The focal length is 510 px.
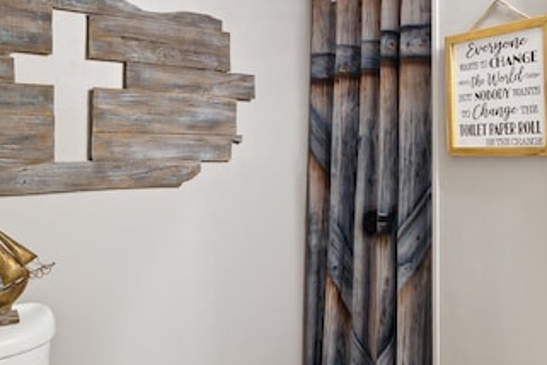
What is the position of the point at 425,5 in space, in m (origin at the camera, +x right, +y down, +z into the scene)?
(0.51, -0.59, 1.70)

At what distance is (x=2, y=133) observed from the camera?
175 centimetres

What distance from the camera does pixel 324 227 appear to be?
7.24 feet

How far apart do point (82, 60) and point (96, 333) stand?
0.92m

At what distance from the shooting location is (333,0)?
2.20 meters

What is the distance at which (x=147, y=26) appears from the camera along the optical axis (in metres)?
1.95

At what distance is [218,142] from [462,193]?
1029 mm

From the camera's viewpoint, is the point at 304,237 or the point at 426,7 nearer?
the point at 426,7

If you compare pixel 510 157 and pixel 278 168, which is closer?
pixel 510 157

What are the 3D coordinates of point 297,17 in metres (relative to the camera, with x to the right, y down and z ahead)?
(0.12, -0.69, 2.25)

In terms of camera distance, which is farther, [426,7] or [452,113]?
[426,7]

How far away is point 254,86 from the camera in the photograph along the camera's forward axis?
2157 millimetres

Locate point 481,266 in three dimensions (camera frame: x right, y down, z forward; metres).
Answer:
(0.56, 0.23, 1.30)

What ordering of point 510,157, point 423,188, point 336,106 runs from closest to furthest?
point 510,157 → point 423,188 → point 336,106

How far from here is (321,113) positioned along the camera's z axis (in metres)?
2.21

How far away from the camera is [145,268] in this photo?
1.95 metres

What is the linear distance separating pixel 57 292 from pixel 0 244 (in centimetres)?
26

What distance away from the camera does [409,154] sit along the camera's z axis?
5.63ft

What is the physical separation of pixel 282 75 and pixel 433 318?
3.98 ft

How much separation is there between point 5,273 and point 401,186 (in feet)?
3.97

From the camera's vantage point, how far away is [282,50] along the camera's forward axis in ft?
7.29

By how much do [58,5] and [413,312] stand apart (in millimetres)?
1518

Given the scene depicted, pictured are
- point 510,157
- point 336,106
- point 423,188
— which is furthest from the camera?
point 336,106
